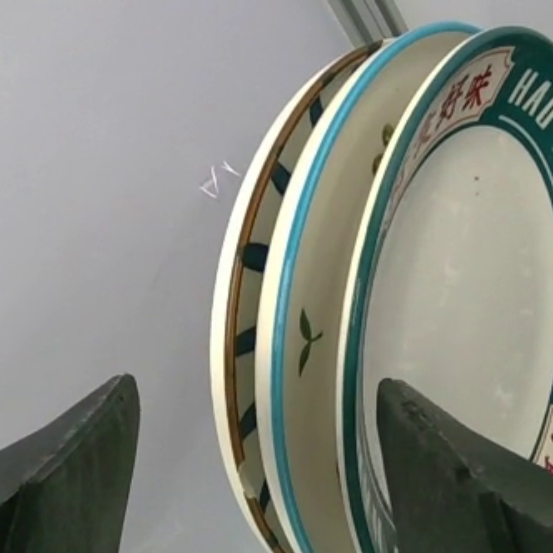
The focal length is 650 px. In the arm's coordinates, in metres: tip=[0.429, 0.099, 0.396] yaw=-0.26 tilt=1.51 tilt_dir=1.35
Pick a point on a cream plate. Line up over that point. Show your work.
Cream plate: pixel (315, 229)
Spot straight below the gripper: (299, 422)
Gap right in the picture: about 0.018 m
Gap up in the picture: about 0.038 m
Picture right, in the arm's axes = (cos(yaw), sin(yaw)) = (cos(-0.26), sin(-0.26)) = (0.966, -0.257)
Picture up, in the arm's axes = (-sin(yaw), cos(yaw)) = (0.257, 0.966)
Move = gap right * picture right + gap up * picture up = 0.018 * (0.966, -0.257) + 0.038 * (0.257, 0.966) = (0.027, 0.032) m
New position = tip + move = (0.429, 0.099) + (0.027, 0.032) = (0.456, 0.131) m
Length of the move = sqrt(0.027^2 + 0.032^2) = 0.042 m
Lined up before moving (within 0.02 m)? 0.042 >= 0.02, so no
